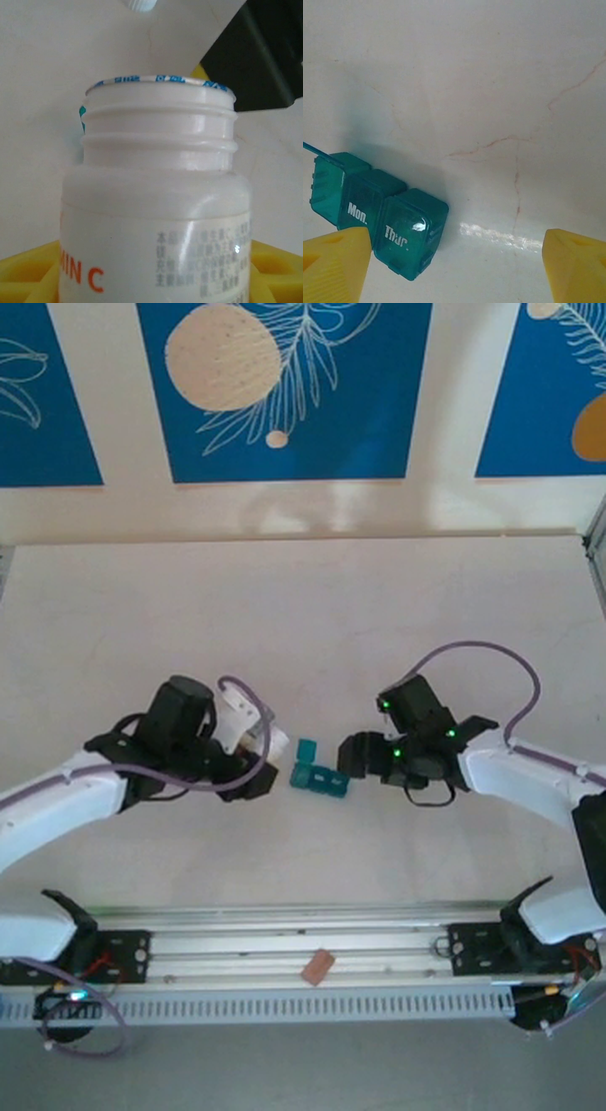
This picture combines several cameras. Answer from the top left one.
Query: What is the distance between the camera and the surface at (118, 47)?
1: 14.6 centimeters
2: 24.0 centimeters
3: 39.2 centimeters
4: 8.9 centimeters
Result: 2
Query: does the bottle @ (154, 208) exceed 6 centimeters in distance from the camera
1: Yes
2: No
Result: 2
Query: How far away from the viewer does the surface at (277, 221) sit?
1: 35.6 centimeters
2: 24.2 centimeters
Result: 2
